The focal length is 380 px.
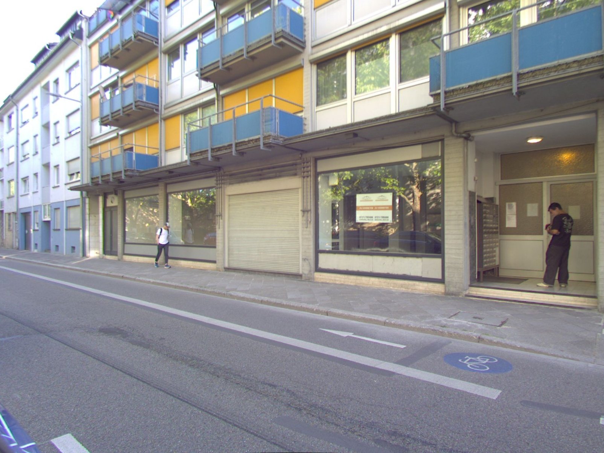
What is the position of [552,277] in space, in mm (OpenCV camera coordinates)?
(5078, 1010, 7724)

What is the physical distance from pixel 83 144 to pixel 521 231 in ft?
72.3

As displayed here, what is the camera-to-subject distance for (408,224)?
14982mm

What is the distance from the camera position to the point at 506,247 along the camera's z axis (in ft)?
31.3

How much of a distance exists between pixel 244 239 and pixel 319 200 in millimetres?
3276

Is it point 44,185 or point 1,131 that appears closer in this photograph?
point 44,185

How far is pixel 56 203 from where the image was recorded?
80.7ft

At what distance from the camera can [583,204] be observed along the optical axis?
8.54 metres

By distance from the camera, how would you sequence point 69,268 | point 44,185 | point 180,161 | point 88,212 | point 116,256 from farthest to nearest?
point 44,185
point 88,212
point 116,256
point 69,268
point 180,161

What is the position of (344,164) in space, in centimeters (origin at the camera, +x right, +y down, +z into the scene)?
(111, -156, 983)

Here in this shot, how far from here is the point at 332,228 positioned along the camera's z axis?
11.0m

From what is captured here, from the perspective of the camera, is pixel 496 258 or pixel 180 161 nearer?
pixel 496 258

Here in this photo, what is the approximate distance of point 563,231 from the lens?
25.1 ft

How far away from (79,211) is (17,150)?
16.2 m

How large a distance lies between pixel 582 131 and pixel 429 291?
14.4 feet

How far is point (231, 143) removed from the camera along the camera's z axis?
10477mm

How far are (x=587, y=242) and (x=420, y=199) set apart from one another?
8.12m

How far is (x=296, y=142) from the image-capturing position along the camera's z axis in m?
9.60

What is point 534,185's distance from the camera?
30.0ft

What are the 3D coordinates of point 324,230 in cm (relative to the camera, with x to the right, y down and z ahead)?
(63, 12, 1068)

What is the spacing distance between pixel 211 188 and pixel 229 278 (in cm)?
355

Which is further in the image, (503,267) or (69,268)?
(69,268)

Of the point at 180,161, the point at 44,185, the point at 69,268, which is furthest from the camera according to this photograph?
the point at 44,185
